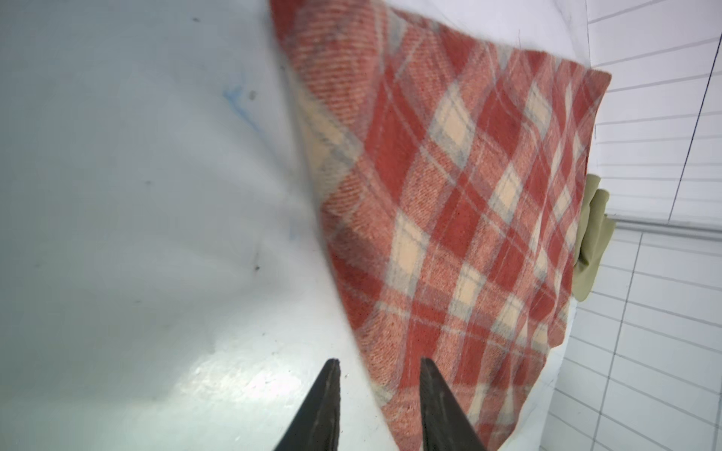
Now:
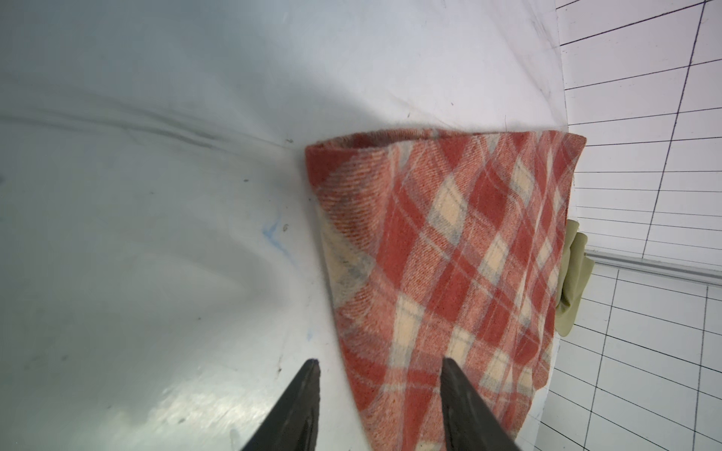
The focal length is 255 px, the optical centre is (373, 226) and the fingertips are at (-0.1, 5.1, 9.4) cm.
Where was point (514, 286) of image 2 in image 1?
[528, 228]
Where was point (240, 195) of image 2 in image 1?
[194, 38]
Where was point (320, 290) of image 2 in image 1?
[301, 186]
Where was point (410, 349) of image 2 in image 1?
[414, 278]
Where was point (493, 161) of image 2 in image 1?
[505, 81]
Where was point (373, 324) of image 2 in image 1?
[364, 227]
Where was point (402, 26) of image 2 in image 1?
out of view
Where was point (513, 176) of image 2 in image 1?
[527, 103]
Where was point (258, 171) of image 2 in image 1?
[213, 13]
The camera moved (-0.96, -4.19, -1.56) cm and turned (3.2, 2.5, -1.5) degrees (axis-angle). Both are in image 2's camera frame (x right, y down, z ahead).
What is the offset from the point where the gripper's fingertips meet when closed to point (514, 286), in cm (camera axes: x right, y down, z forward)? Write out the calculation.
Match in image 1: (528, 228)
Lens distortion: small, but non-square pixels can throw off triangulation
Estimated depth ≈ 30.4 cm
Right of the camera ≈ 16.8 cm
Down from the camera ≈ 6.7 cm
From the fingertips = (right, down, depth) - fingertips = (16.8, 6.7, 30.4) - (-0.1, 5.1, 9.4) = (16.9, 1.6, 21.0) cm
Between the fingers? no
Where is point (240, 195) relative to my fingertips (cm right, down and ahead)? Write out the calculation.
Match in image 1: (194, 38)
Lens distortion: small
Without the rotation = (194, 38) rotated by (-3.2, -2.5, 1.5) degrees = (189, 49)
Shift in y = 49 - 195 = -146 px
Pixels from centre = 49 - 226 = -177 px
Depth = (focal length * move down - pixels from centre * move ahead) / shift = (255 * (-4.19) - (-177) * (-1.56)) / (-146) = (-1068.45 - 276.12) / (-146) = -1344.57 / (-146) = 9.2 cm
Right of the camera = (x - centre x) * depth / focal length = (240 - 373) * 9.2 / 255 = -4.8 cm
Down from the camera = (y - centre y) * depth / focal length = (195 - 226) * 9.2 / 255 = -1.1 cm
From the fingertips = (right, down, depth) - fingertips = (-4.8, -1.1, 9.2) - (-0.1, 5.1, 9.4) = (-4.7, -6.2, -0.2) cm
Between the fingers? no
